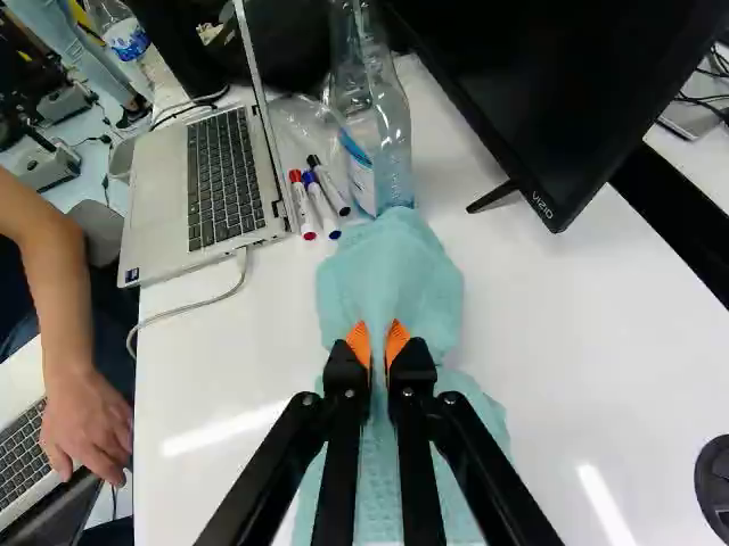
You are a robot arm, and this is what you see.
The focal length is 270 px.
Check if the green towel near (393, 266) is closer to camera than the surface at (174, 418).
yep
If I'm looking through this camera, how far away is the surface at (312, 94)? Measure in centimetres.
Estimated at 44.6 centimetres.
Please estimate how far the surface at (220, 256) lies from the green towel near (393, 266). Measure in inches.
Straight line: 10.3 inches.
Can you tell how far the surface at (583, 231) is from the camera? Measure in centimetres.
It's 30.6 centimetres away.
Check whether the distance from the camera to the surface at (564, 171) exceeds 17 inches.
nope
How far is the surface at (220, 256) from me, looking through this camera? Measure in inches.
13.4 inches, roughly.
